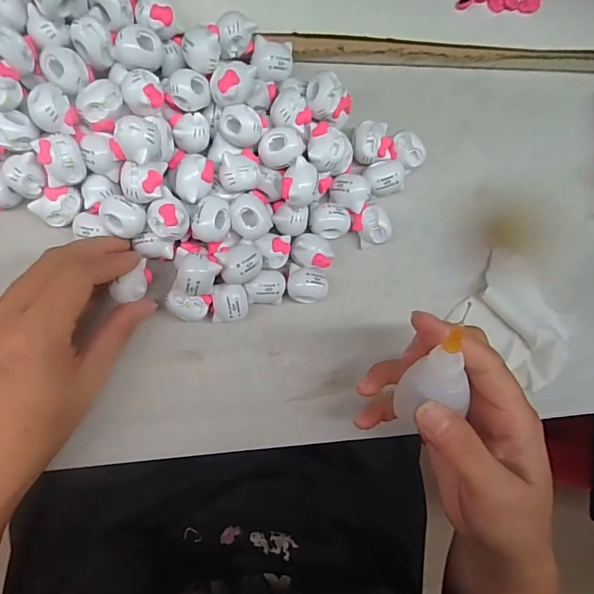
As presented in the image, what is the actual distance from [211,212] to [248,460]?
0.193 meters

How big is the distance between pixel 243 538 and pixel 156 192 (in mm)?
235

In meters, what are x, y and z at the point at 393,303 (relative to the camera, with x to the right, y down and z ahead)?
(0.061, 0.005, 0.288)

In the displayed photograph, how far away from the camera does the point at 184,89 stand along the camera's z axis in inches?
8.90

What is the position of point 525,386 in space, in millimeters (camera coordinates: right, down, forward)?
(147, 60, 292)

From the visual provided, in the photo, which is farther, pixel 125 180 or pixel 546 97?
pixel 546 97

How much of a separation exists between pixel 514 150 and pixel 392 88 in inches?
3.82

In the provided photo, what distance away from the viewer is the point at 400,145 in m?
0.277

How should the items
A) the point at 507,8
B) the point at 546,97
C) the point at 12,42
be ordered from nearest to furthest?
the point at 12,42 < the point at 507,8 < the point at 546,97

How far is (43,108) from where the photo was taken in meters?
0.201

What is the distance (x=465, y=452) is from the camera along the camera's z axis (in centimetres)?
19.9

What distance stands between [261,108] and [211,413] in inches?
7.33

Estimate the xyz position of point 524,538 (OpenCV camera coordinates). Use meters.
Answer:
(0.105, 0.114, 0.208)

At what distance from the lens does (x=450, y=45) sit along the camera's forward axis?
0.922ft

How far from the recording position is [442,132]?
30.3 cm

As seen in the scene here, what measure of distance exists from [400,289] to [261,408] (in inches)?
4.80

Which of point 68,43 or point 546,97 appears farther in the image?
point 546,97

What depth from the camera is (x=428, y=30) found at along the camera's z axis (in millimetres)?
279

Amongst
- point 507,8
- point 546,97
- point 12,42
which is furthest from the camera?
point 546,97

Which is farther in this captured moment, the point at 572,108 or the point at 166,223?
the point at 572,108

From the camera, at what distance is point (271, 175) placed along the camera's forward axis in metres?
0.252

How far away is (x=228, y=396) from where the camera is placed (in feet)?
0.840

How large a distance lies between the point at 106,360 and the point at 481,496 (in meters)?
0.193
